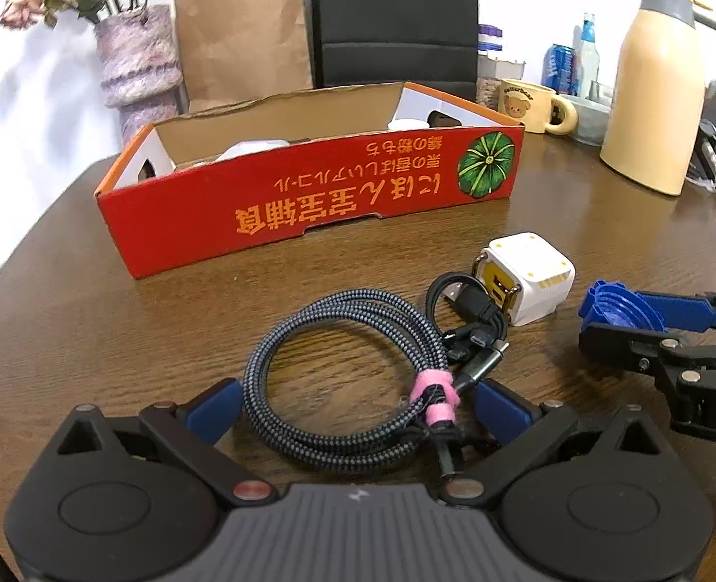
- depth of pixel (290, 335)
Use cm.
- 18.7 centimeters
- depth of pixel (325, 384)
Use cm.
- 16.4 centimeters
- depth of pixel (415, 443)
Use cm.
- 12.5 centimeters
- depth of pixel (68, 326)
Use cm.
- 19.4 centimeters
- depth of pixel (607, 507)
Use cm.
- 4.4 centimeters
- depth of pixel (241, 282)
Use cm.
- 22.2 centimeters
